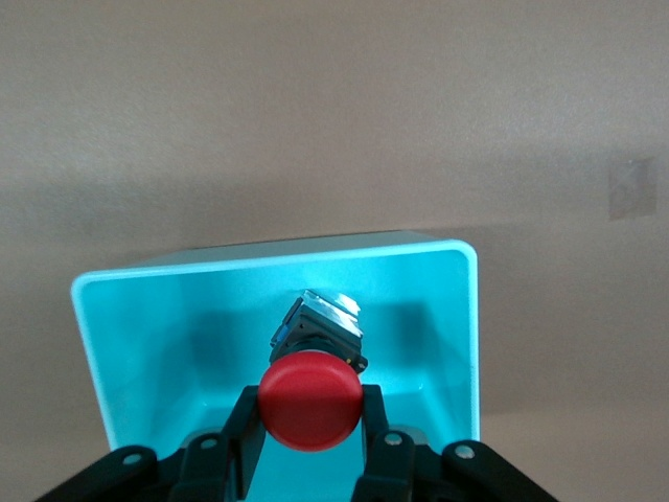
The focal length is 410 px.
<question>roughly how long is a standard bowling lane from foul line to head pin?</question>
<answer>It's about 18.3 m, or 60 feet.</answer>
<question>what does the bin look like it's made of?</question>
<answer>Plastic, by the look of it</answer>
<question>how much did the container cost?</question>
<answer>I can't tell its price from a photo.</answer>
<question>What's the camera depth reading for pixel (23, 256), in centimeters?</question>
<answer>22</answer>
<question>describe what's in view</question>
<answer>Black gripper fingers hold an emergency-stop style button with a round red top over an open turquoise bin on a brownish surface.</answer>
<question>Give me the depth of the red button at (310, 401). [centimeters]</question>
<answer>14</answer>
